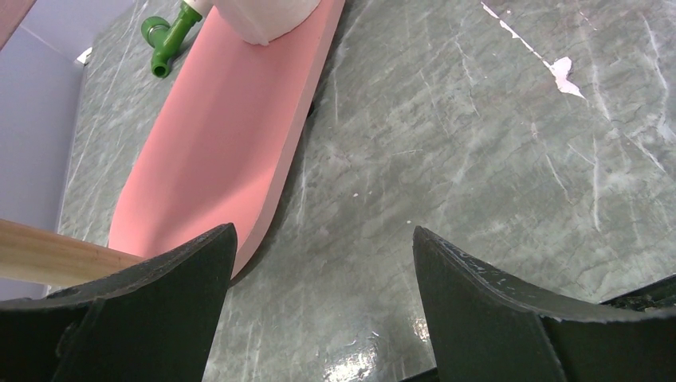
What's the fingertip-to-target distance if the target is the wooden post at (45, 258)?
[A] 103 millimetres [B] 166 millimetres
[B]
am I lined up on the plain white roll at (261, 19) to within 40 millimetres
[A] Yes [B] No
[B]
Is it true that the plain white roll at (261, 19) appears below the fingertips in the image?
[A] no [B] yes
[A]
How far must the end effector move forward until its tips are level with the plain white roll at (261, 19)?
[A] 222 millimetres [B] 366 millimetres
[A]
